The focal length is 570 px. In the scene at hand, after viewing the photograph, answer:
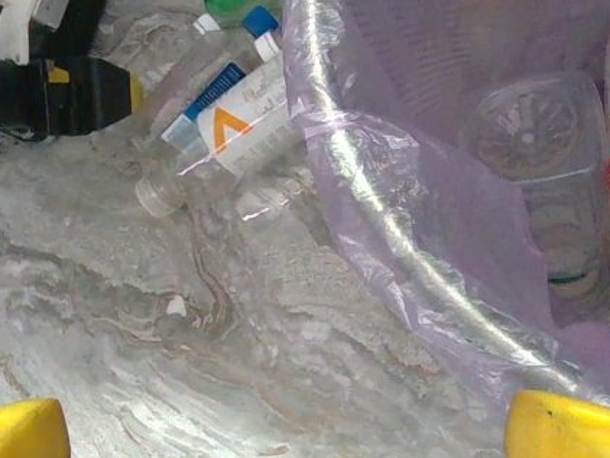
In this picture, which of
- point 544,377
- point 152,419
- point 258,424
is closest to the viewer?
point 544,377

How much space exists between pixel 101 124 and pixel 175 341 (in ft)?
0.634

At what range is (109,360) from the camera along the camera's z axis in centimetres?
50.5

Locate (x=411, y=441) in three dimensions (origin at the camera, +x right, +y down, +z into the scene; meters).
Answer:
(0.070, 0.140, 0.379)

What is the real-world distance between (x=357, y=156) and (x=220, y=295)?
358 mm

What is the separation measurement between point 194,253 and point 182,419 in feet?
0.454

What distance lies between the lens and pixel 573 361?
0.109 meters

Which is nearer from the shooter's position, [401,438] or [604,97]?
[604,97]

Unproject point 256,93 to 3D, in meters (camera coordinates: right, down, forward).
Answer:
(-0.037, -0.104, 0.427)

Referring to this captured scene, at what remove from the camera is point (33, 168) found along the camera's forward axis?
62.7 cm

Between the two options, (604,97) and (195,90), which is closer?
(604,97)

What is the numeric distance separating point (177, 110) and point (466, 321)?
0.480m

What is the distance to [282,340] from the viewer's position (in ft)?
1.439

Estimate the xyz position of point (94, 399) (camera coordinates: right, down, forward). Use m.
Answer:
(-0.188, 0.152, 0.500)

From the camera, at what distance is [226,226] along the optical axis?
1.608 ft

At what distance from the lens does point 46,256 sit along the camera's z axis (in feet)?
1.894

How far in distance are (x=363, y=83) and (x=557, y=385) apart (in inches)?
3.34

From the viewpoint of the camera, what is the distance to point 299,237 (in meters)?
0.456

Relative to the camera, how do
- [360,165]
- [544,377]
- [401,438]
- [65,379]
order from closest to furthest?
[544,377]
[360,165]
[401,438]
[65,379]

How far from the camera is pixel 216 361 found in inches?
18.02

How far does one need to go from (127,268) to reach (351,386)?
24.4cm

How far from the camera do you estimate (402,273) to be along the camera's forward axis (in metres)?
0.121

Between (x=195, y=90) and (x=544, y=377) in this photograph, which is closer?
(x=544, y=377)
